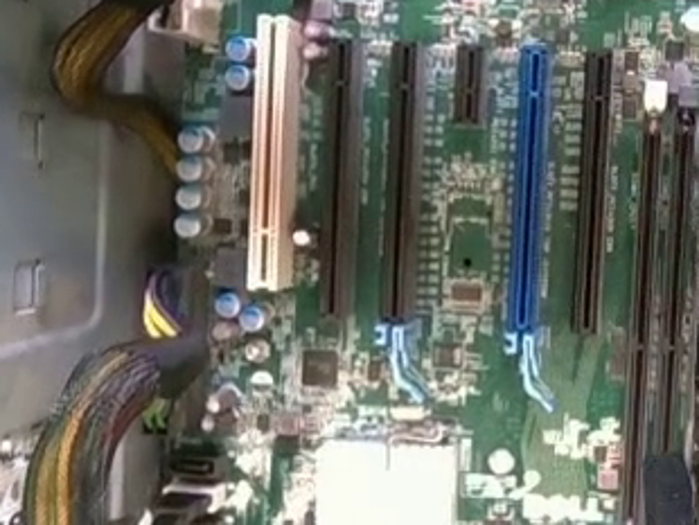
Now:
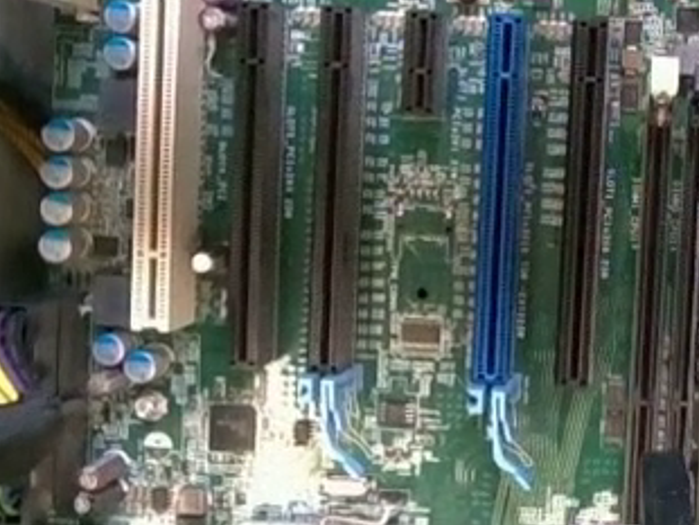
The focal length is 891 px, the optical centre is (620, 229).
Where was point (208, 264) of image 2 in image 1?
[306, 239]
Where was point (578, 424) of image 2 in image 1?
[589, 365]
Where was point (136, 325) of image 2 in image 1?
[251, 286]
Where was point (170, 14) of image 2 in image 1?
[279, 48]
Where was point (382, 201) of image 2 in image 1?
[437, 191]
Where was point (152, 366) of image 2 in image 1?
[260, 318]
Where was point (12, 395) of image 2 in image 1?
[169, 332]
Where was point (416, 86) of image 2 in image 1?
[465, 102]
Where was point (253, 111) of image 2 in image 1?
[340, 121]
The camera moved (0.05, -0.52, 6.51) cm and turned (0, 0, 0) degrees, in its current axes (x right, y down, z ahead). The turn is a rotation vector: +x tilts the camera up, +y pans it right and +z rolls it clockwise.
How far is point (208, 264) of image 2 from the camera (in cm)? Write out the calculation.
Match in image 1: (306, 239)
Lens distortion: small
With the camera's turn undone = (306, 239) rotated by (0, 0, 0) degrees = (306, 239)
Disparity in x = 306 − 208 = 98 px
Pixels from centre = 306 − 620 = -314 px
Depth = (focal length × move right − pixels from centre × move ahead) ÷ disparity = (891 × 0.05 − (-314) × 6.51) ÷ 98 = (44.55 − (-2044.14)) ÷ 98 = 2088.69 ÷ 98 = 21.3 cm
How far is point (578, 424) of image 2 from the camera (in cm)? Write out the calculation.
Match in image 1: (589, 365)
Lens distortion: small
With the camera's turn undone = (589, 365) rotated by (0, 0, 0) degrees = (589, 365)
Disparity in y = 365 − 424 = -59 px
Pixels from centre = 365 − 229 = 136 px
Depth = (focal length × move down − pixels from centre × move ahead) ÷ disparity = (891 × (-0.52) − 136 × 6.51) ÷ (-59) = (-463.32 − 885.36) ÷ (-59) = -1348.68 ÷ (-59) = 22.9 cm
